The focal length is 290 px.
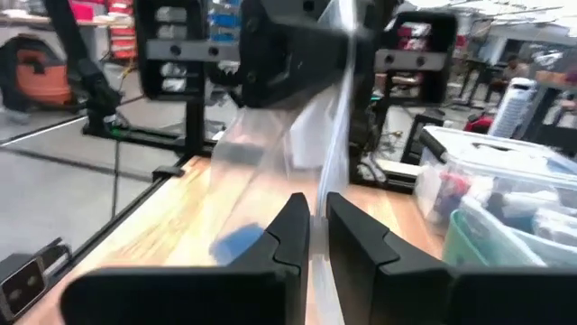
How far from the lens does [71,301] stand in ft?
0.12

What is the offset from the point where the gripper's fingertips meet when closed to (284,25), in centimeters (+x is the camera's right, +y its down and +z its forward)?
(-1.1, -7.6, 1.5)

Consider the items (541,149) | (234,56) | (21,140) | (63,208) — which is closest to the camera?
(234,56)

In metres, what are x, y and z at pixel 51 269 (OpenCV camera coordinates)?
(-0.270, 0.125, 0.333)

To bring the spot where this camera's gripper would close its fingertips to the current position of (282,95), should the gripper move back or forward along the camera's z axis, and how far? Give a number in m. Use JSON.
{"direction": "forward", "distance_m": 0.026}

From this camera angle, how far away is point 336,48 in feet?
0.31

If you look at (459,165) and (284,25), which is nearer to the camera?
(284,25)

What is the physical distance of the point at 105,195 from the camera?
1.73 metres

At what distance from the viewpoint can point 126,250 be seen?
0.40 m

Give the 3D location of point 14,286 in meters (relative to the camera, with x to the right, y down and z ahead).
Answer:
(-0.264, 0.122, 0.283)

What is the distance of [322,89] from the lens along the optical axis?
11.8 centimetres

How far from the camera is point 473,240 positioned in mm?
332

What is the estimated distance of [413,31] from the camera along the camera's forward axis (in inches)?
6.84

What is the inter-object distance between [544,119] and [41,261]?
214.2cm

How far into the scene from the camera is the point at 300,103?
0.447 feet

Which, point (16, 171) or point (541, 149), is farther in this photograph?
point (16, 171)

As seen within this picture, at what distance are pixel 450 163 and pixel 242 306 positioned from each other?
52.3cm

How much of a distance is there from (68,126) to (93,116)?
7.712 feet

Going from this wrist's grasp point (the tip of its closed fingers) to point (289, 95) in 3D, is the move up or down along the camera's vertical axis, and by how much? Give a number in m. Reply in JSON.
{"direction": "up", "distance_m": 0.048}

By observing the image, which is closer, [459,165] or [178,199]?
[459,165]

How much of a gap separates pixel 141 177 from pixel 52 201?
1.594 ft

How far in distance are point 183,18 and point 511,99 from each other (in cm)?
275.6

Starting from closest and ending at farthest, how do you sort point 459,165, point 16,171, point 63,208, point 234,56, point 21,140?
point 234,56 → point 459,165 → point 63,208 → point 16,171 → point 21,140

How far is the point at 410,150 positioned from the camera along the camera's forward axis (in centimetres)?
234.1

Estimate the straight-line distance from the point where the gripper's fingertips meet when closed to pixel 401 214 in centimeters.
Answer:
52.9

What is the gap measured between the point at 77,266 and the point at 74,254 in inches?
0.99

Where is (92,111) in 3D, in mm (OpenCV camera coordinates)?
(-464, -117, 694)
